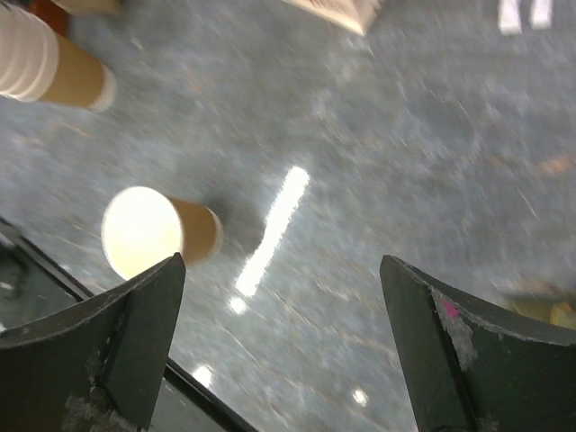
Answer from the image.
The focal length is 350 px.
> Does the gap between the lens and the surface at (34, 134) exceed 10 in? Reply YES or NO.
YES
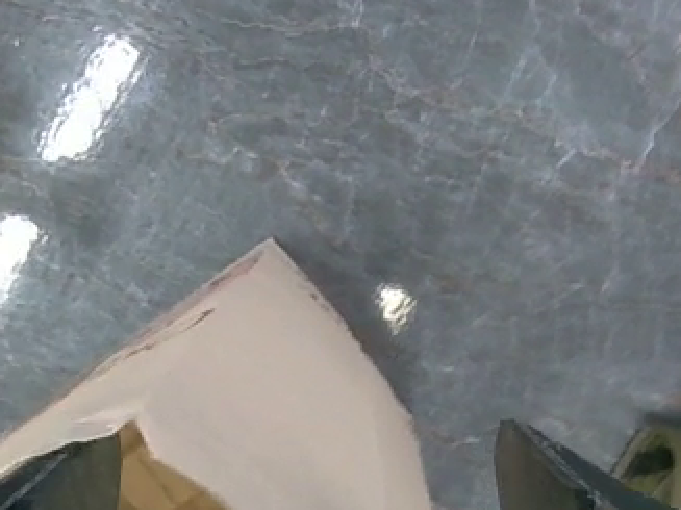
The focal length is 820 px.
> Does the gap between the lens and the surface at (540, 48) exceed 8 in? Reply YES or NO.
YES
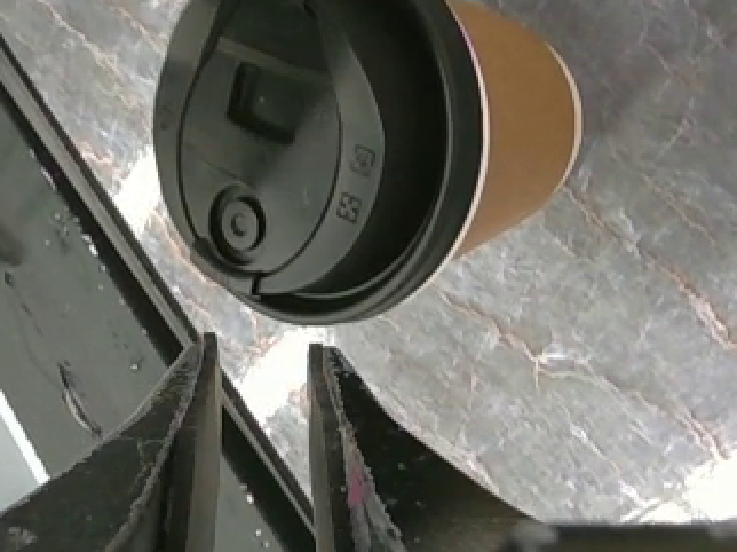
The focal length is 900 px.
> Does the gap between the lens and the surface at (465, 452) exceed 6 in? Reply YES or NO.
YES
